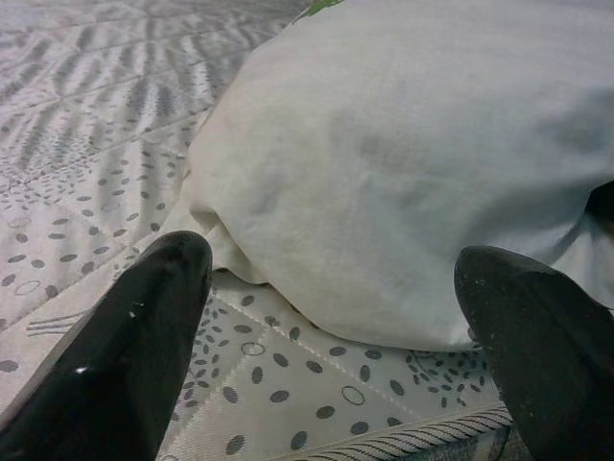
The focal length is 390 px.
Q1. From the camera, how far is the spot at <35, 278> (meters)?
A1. Close to 0.216 meters.

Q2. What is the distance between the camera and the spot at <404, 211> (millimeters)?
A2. The spot at <404, 211> sits about 180 millimeters away.

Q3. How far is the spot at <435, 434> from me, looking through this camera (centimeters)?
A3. It's 18.3 centimeters away.

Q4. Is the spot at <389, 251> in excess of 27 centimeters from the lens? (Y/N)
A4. N

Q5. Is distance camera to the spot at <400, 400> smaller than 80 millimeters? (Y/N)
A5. N

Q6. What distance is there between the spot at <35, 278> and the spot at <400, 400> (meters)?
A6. That's roughly 0.206 meters.

